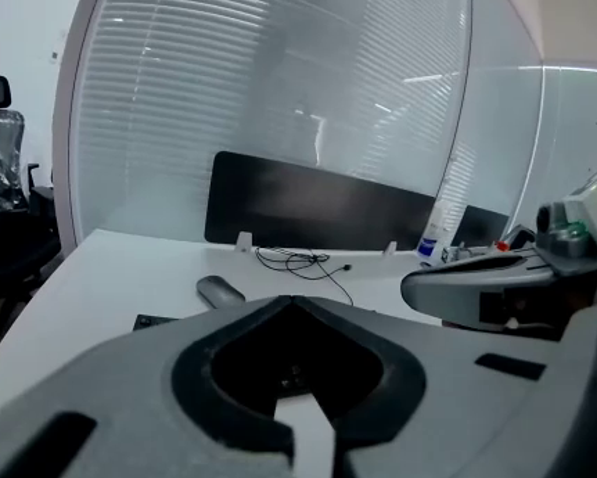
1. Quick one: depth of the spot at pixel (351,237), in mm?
Judging by eye, the spot at pixel (351,237) is 671mm from the camera.
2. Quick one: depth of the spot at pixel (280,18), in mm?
Judging by eye, the spot at pixel (280,18) is 332mm from the camera.
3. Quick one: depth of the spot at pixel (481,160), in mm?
Judging by eye, the spot at pixel (481,160) is 801mm from the camera.
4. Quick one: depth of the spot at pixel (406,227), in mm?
Judging by eye, the spot at pixel (406,227) is 753mm from the camera.
